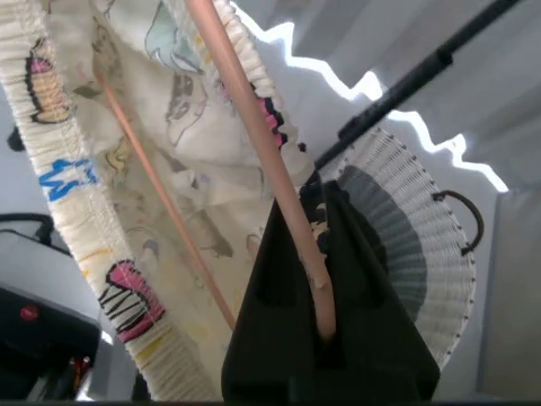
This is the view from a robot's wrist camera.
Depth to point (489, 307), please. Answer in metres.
1.34 m.
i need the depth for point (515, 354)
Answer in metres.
1.20 m.
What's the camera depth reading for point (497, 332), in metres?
1.28 m.
